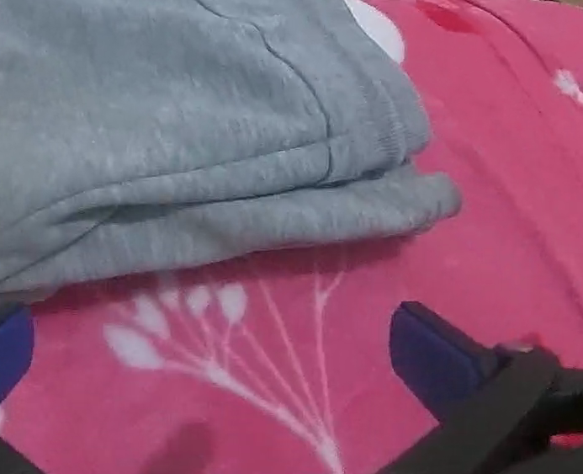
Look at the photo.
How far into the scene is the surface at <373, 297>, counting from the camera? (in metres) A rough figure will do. approximately 0.27 m
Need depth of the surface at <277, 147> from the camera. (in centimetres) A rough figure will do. approximately 24 cm
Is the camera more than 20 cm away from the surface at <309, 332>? yes
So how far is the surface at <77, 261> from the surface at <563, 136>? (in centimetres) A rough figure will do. approximately 33 cm
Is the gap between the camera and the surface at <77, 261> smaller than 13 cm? no
